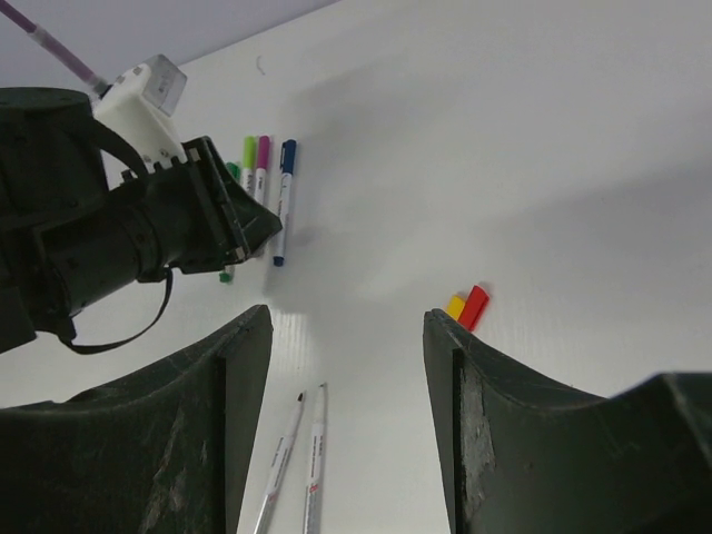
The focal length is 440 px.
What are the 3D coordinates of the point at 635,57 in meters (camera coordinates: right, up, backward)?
(0.222, 0.169, -0.353)

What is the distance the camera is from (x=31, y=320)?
0.765ft

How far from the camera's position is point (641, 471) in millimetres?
39

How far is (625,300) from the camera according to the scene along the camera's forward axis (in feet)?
0.99

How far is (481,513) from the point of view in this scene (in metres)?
0.08

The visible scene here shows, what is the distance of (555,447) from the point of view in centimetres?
5.1

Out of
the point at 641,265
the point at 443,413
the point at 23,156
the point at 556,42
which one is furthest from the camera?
the point at 556,42

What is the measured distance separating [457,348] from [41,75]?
2.520 ft

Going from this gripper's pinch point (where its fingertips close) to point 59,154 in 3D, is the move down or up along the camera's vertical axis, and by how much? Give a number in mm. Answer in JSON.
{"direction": "up", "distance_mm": 73}

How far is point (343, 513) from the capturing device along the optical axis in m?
0.33

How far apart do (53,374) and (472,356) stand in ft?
1.89

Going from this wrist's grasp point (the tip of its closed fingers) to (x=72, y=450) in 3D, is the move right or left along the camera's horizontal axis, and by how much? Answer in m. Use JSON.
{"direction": "left", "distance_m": 0.030}

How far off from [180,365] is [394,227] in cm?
31.1

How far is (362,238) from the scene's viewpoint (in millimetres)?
402

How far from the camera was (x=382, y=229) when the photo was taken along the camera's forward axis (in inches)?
15.59

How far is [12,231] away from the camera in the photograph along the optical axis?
0.715ft

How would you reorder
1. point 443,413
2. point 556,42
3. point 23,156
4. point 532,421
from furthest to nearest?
point 556,42 → point 23,156 → point 443,413 → point 532,421

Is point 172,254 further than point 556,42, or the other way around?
point 556,42

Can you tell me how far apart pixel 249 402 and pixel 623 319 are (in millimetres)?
274

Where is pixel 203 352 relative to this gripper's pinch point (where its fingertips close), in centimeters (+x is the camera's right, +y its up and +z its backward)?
(-3.4, -0.4, 4.8)

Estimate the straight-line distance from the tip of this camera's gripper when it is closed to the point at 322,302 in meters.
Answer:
0.25

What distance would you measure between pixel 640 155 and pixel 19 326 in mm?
416

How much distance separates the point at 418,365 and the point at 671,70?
11.96 inches

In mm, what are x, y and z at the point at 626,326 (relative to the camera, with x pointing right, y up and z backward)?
(179, -43, -296)

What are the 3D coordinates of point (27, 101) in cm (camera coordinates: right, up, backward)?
(-16.7, 8.0, -21.5)

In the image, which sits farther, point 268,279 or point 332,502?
point 268,279
